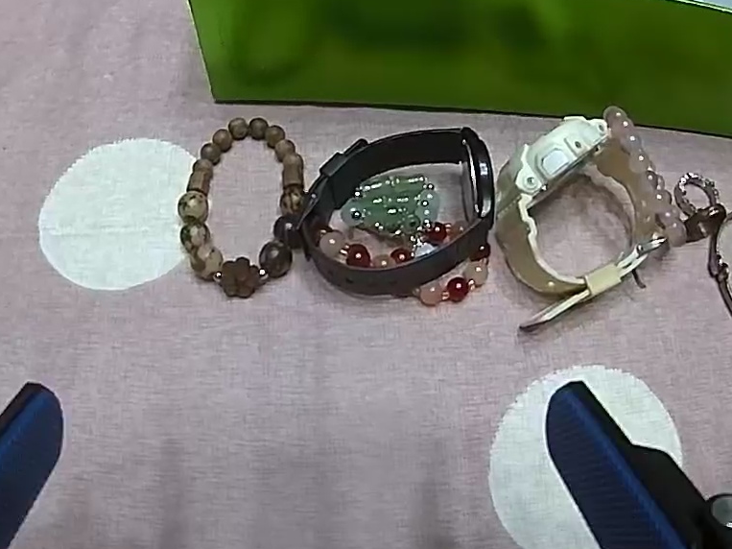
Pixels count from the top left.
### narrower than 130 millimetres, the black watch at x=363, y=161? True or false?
true

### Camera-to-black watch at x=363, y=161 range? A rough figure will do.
~213 millimetres

